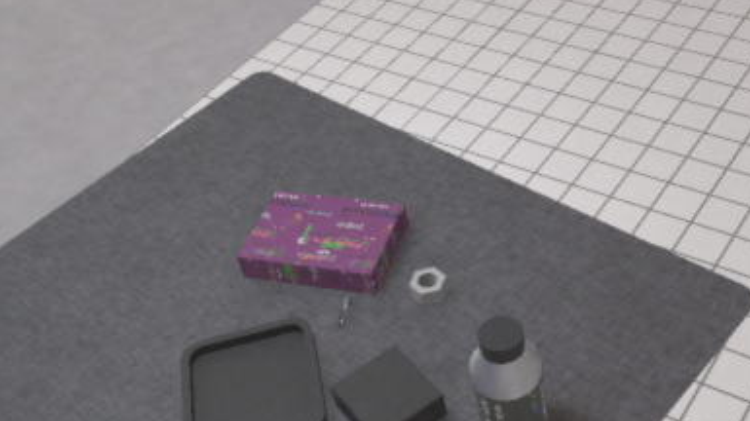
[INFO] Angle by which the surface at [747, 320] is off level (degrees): 1
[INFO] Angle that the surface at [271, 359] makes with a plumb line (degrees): 90
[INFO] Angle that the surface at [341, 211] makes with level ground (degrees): 0
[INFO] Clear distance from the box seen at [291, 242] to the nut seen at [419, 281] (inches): 1.1
